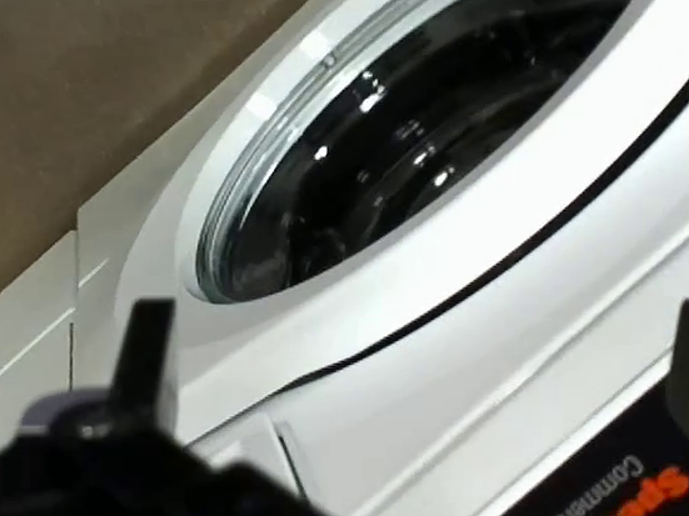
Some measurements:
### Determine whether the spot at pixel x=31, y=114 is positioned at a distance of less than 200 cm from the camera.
Yes.

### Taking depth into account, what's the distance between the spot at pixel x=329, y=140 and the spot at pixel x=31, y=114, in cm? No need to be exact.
44 cm.

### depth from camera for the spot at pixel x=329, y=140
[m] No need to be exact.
0.84 m.

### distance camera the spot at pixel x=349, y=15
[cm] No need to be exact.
83 cm.

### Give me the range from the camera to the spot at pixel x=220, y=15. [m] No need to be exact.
1.11 m.

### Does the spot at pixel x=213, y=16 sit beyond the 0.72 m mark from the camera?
Yes.

